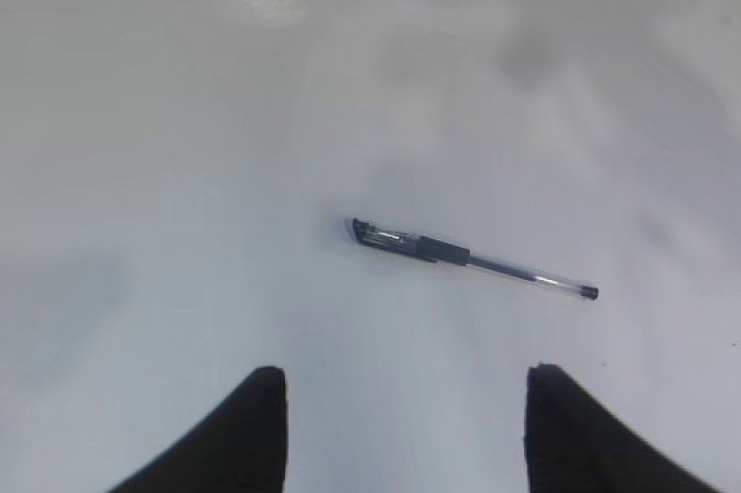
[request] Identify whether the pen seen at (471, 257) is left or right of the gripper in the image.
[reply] right
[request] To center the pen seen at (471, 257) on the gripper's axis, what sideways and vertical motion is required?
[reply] right: 3.9 centimeters; down: 5.7 centimeters
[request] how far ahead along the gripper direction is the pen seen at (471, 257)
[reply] roughly 22.2 centimeters
